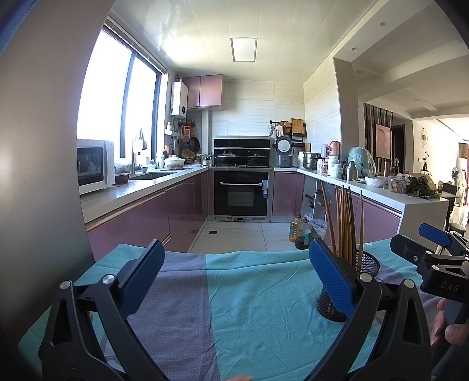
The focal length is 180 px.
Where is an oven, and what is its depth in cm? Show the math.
Pixel: (240, 193)
Edge pixels: (240, 221), (241, 167)
Apparent size = sqrt((241 - 240)**2 + (221 - 167)**2) = 54 px
True size ~ 76.9 cm
Depth = focal length * true size / apparent size = 180 * 76.9 / 54 = 256.3 cm
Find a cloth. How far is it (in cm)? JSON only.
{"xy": [219, 316], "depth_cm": 22.7}
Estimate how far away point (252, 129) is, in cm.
286.7
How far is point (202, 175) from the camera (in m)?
2.279
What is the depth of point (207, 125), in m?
2.820
